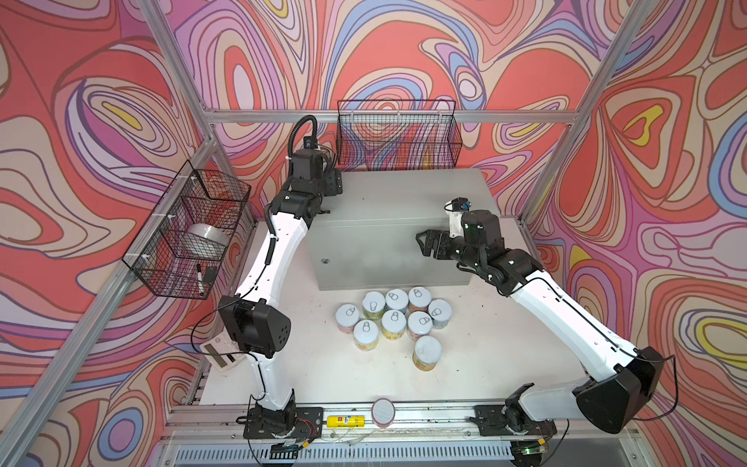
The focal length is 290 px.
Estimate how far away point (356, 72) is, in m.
0.85
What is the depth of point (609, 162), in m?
0.83
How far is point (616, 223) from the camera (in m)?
0.80
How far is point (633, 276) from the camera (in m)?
0.74
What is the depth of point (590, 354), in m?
0.43
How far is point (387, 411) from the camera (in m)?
0.72
